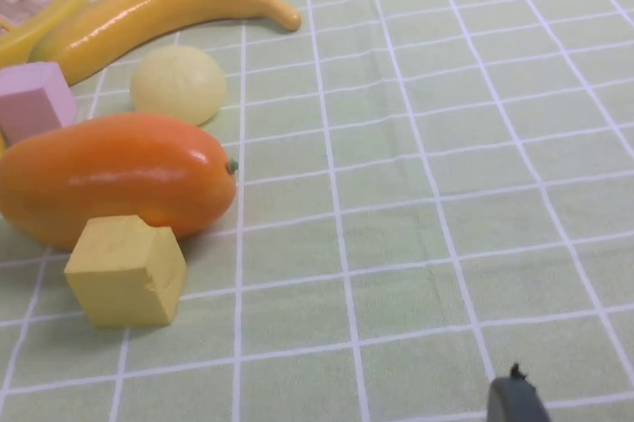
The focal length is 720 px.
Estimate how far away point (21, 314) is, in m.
0.309
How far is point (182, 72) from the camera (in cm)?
38.6
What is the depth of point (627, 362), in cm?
24.5
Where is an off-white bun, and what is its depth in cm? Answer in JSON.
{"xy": [180, 83], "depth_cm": 38.6}
